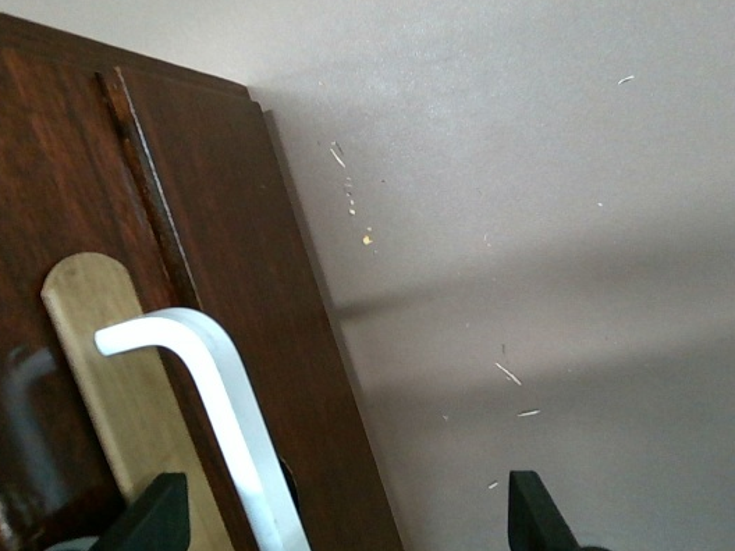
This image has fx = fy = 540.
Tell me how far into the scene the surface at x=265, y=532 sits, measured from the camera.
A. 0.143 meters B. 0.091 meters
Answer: A.
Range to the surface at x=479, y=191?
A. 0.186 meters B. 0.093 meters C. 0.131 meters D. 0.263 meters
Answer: D.
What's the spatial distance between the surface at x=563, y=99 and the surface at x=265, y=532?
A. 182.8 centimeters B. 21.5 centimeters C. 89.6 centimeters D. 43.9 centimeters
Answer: B.
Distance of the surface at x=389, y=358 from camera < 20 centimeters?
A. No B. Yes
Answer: A.
